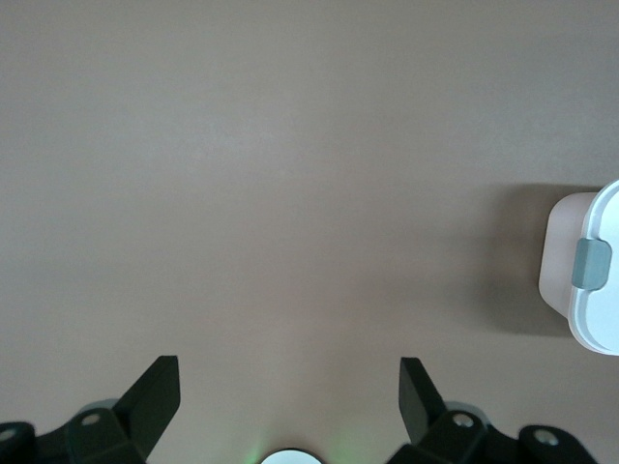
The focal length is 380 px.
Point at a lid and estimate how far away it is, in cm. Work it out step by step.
Pixel: (594, 306)
Edge pixels: (593, 198), (593, 350)
Span in pixels = 350 - 198 = 152 px
True span ~ 20.1 cm
Distance = focal length * true span / span in pixels = 380 * 20.1 / 152 = 50.3 cm
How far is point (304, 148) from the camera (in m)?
0.62
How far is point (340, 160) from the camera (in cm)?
62.2
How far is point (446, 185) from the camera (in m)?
0.62
